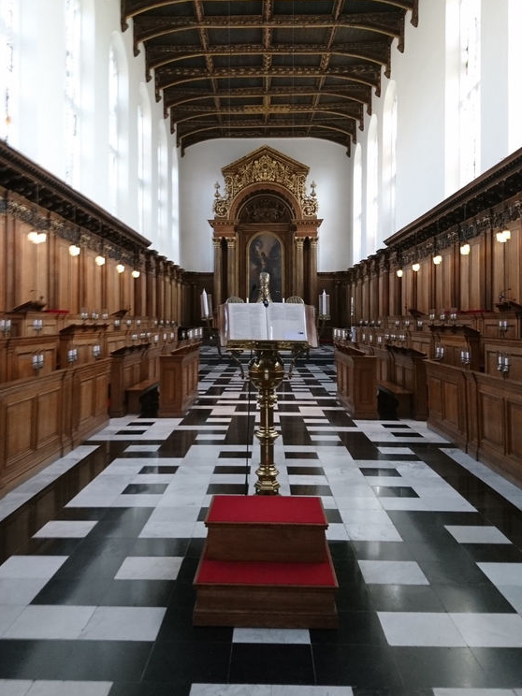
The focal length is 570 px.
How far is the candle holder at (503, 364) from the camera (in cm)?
648.6
